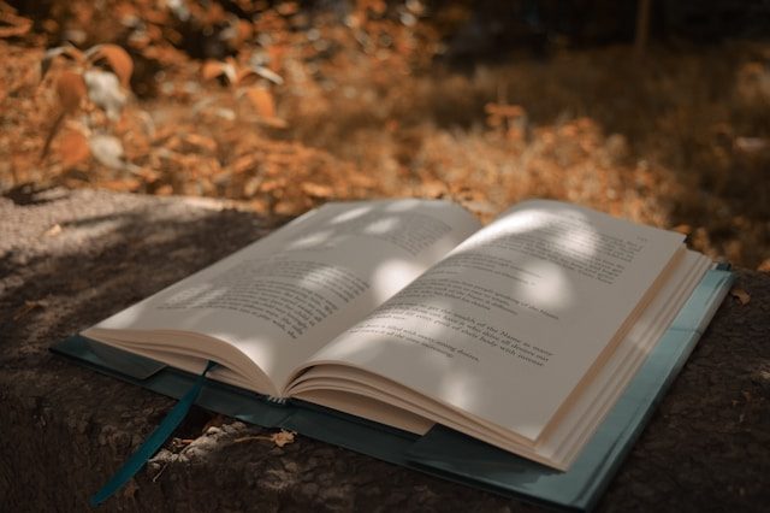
Q: Measure how far the book's left page at (289,289) and the ribbon bookmark tail at (152,441) are from each other.
A) 19.9 cm
B) 5.1 cm
C) 39.4 cm
D) 10.0 cm
A: D
Q: Find the true width of the ribbon bookmark tail.
A: 0.7 cm
Q: How long would the open book be if I held it up to a ruler?
A) 37.8 cm
B) 26.3 cm
A: B
Q: Whats the length of the ribbon bookmark tail
A) 79.6 cm
B) 7.7 cm
C) 36.6 cm
D) 16.8 cm
A: B
Q: How long would a straight line from the open book at (433,319) to the fallen leaf at (272,437) be?
A) 4.2 cm
B) 8.3 cm
C) 2.9 cm
D) 5.9 cm
A: B
Q: How far away does the open book sit from the point where this was shot?
A) 29.8 cm
B) 50.9 cm
A: B
